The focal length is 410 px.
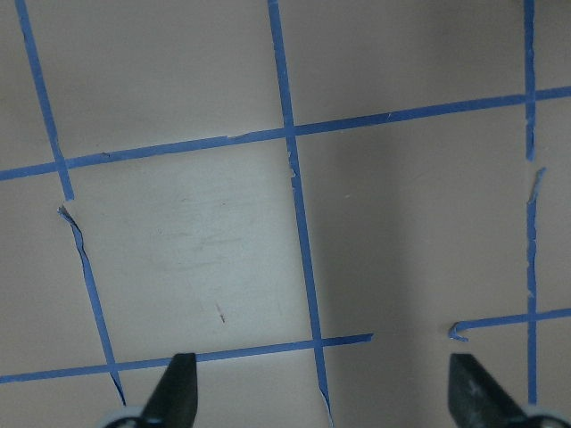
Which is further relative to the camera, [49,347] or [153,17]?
[49,347]

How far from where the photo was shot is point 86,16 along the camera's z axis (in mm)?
398

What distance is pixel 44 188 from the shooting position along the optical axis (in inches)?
17.20

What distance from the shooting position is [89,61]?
0.41 m

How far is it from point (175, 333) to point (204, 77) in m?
0.28

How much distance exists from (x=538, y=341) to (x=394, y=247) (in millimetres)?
202

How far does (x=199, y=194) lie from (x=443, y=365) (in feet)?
1.11

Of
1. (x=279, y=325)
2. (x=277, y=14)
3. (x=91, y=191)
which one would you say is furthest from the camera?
(x=279, y=325)

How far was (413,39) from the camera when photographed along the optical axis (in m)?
0.40

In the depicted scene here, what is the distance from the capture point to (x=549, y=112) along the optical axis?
16.24 inches

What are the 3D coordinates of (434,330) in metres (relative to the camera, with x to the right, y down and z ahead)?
(0.166, 0.130, 0.467)

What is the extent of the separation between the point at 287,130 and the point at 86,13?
224 mm

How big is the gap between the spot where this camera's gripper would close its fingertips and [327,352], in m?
0.33

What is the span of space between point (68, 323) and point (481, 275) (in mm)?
466

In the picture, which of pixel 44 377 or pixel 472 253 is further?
pixel 44 377

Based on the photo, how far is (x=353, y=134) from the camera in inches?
16.56

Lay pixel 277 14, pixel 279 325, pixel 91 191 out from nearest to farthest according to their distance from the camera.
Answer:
1. pixel 277 14
2. pixel 91 191
3. pixel 279 325

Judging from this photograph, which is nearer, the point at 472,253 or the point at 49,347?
the point at 472,253

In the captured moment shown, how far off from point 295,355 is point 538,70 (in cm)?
39.1

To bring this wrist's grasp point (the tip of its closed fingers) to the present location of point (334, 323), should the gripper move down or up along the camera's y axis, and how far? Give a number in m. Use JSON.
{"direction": "down", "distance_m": 0.064}

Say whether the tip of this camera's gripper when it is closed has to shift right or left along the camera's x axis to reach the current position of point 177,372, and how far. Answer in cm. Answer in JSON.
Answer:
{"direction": "left", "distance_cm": 4.7}

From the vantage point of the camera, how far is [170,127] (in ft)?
1.38

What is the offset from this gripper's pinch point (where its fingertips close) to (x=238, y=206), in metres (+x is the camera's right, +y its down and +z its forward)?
(-0.065, -0.067, 0.279)

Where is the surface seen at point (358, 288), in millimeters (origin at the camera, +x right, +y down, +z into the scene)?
(78, 81, 458)

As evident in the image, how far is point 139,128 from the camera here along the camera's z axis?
1.385 ft

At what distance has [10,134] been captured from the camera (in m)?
0.42

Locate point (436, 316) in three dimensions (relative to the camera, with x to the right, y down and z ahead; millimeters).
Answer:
(167, 114, 464)
